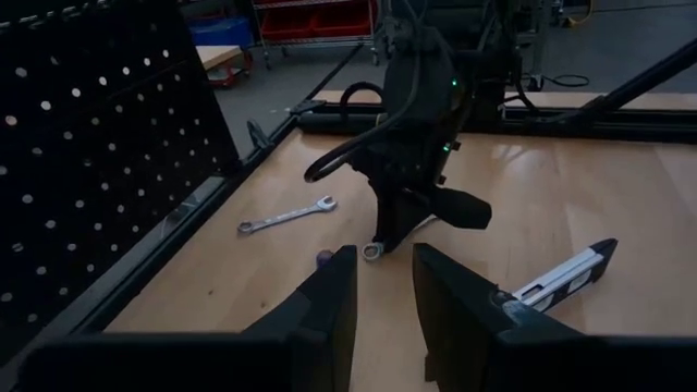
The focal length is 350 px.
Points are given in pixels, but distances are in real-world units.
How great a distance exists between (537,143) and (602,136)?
9.6 cm

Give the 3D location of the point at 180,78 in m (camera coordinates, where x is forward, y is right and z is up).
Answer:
(0.469, -0.229, 0.161)

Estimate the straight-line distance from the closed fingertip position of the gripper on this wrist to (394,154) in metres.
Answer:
0.241

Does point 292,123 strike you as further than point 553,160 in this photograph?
Yes

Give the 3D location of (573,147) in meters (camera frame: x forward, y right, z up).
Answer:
(0.544, 0.347, 0.081)

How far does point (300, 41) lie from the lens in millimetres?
3378

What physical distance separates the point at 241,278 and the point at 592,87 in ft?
9.088

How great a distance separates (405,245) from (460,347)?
36.0 cm

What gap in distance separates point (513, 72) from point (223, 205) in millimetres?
494

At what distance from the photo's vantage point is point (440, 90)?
29.8cm

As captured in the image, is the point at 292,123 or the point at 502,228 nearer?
the point at 502,228

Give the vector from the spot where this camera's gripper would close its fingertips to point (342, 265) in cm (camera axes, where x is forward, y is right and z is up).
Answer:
(-2.3, -1.2, 0.3)

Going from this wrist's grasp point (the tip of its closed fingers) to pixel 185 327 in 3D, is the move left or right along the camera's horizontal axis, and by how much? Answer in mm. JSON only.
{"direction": "left", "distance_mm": 186}

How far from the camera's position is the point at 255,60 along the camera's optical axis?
12.036ft

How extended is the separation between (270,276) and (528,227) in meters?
0.315

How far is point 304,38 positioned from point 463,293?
3.672 metres

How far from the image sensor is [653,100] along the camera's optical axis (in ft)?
1.983

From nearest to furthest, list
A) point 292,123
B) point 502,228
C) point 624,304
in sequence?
point 624,304, point 502,228, point 292,123

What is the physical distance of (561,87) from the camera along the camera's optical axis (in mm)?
2447

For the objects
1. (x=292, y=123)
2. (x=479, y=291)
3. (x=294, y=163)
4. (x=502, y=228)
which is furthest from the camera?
(x=292, y=123)

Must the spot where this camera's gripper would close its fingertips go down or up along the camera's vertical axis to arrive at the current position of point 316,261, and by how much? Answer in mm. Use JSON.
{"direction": "down", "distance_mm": 56}

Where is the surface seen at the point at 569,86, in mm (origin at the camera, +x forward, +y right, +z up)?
(2442, 1528, 789)

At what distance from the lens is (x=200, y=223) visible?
507 mm

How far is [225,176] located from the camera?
1.876 feet

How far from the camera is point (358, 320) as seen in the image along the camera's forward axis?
1.161ft

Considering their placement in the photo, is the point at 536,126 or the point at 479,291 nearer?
the point at 479,291

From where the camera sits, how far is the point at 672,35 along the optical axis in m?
2.894
